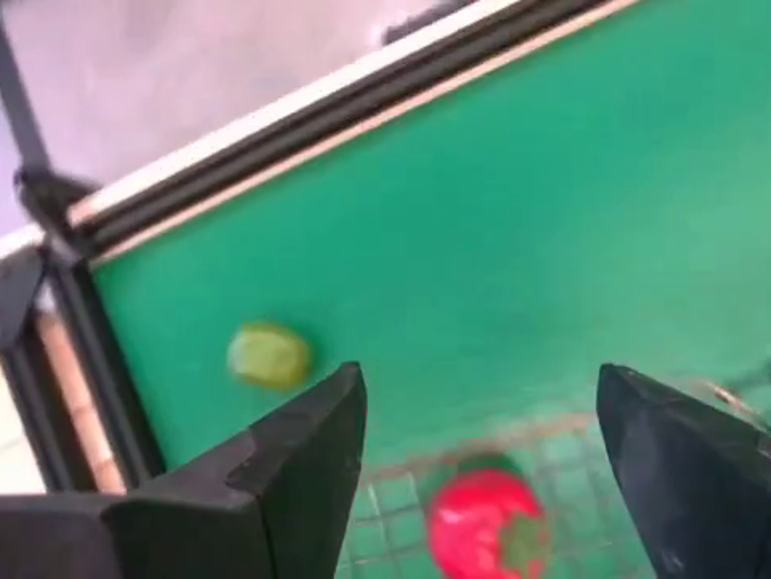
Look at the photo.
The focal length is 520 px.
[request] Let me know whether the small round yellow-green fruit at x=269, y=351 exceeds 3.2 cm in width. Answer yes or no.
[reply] Yes.
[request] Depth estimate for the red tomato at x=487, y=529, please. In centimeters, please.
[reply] Depth: 28.3 cm.
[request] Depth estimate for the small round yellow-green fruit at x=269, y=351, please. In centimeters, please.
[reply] That's 32.4 cm.
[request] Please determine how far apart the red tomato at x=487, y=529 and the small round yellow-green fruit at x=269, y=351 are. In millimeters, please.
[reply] approx 167 mm
